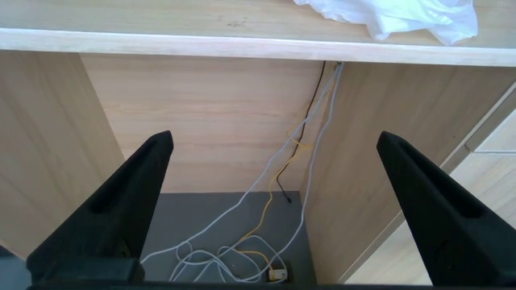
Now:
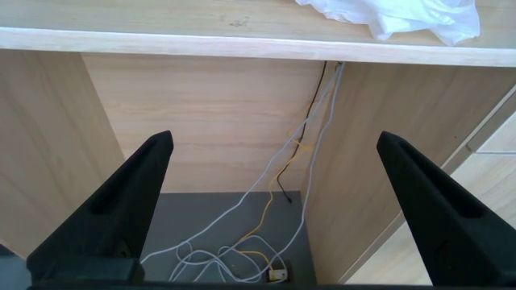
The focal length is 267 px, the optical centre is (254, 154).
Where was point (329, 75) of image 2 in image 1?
[328, 74]
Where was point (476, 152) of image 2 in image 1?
[475, 152]
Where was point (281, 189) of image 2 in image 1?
[281, 189]
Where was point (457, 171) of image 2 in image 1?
[456, 171]
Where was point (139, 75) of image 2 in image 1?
[138, 75]
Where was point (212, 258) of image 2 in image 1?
[212, 258]
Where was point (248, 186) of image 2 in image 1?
[248, 186]
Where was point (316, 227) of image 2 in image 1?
[316, 227]
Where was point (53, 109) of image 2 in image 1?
[52, 110]
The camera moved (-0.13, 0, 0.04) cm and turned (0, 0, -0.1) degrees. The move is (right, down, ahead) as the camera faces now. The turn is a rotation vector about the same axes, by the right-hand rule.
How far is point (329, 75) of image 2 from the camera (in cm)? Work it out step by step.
Match in image 1: (328, 74)
Lens distortion: small
Corrected for the turn = (328, 74) rotated by (0, 0, 0.1) degrees = (328, 74)
Disparity in x = 328 - 329 = -1 px, too small to triangulate
Estimated depth ≈ 76.9 cm
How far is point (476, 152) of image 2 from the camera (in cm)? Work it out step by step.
Match in image 1: (475, 152)
Lens distortion: small
Corrected for the turn = (475, 152) rotated by (0, 0, 0.1) degrees = (475, 152)
Disparity in x = 475 - 476 = -1 px, too small to triangulate
Estimated depth ≈ 37.6 cm
